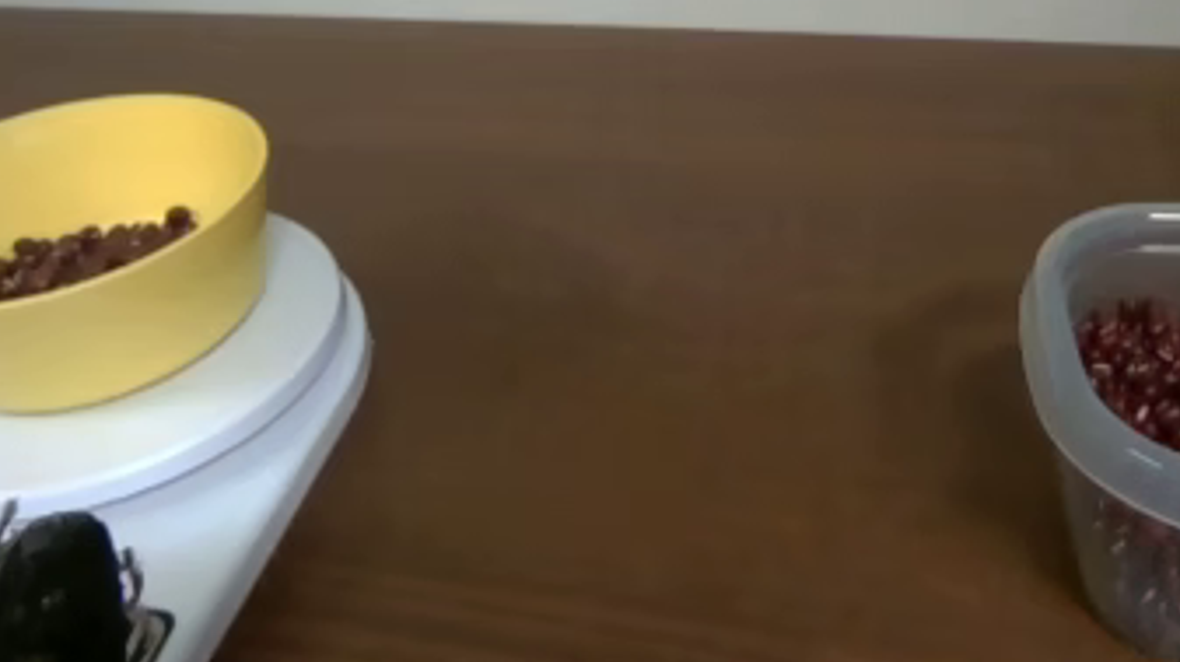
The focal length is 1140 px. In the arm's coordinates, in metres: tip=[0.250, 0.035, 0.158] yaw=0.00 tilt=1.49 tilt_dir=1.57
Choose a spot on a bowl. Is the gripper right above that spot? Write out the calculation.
Bowl: at (92, 162)
Where the gripper would land: below the picture
Error right in the picture ≈ -0.200 m
Error up in the picture ≈ 0.264 m
Picture right, in the arm's axes = (cos(yaw), sin(yaw)) = (cos(0.00), sin(0.00)) = (1.000, 0.000)
Picture up, in the arm's axes = (-sin(yaw), cos(yaw)) = (0.000, 1.000)
Move = error right × picture right + error up × picture up = -0.200 × (1.000, 0.000) + 0.264 × (0.000, 1.000) = (-0.200, 0.264) m
Target = tip + move = (0.250, 0.035) + (-0.200, 0.264) = (0.050, 0.299) m
Length of the move = √((-0.200)² + 0.264²) = 0.331 m
Lined up (within 0.02 m)? 0.331 ≥ 0.02, so no
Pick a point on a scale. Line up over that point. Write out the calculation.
Scale: at (190, 460)
Where the gripper would land: below the picture
Error right in the picture ≈ -0.137 m
Error up in the picture ≈ 0.161 m
Picture right, in the arm's axes = (cos(yaw), sin(yaw)) = (cos(0.00), sin(0.00)) = (1.000, 0.000)
Picture up, in the arm's axes = (-sin(yaw), cos(yaw)) = (0.000, 1.000)
Move = error right × picture right + error up × picture up = -0.137 × (1.000, 0.000) + 0.161 × (0.000, 1.000) = (-0.137, 0.161) m
Target = tip + move = (0.250, 0.035) + (-0.137, 0.161) = (0.113, 0.196) m
Length of the move = √((-0.137)² + 0.161²) = 0.211 m
Lined up before moving (within 0.02 m)? 0.211 ≥ 0.02, so no
